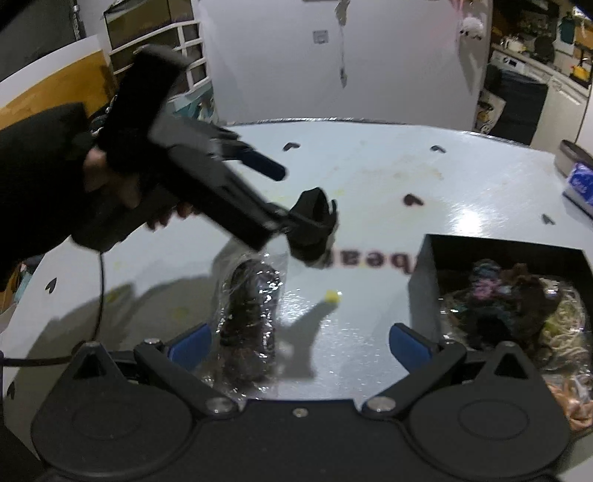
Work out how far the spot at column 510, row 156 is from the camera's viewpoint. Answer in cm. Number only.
40.1
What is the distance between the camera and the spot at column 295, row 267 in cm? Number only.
27.7
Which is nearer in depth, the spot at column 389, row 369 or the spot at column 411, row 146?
spot at column 389, row 369
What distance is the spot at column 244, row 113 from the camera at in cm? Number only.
107.0
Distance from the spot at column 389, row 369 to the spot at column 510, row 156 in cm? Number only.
48.8
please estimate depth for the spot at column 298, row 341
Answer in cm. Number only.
22.7
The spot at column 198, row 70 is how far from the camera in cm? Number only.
83.4
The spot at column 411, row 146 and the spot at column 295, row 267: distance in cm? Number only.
31.3
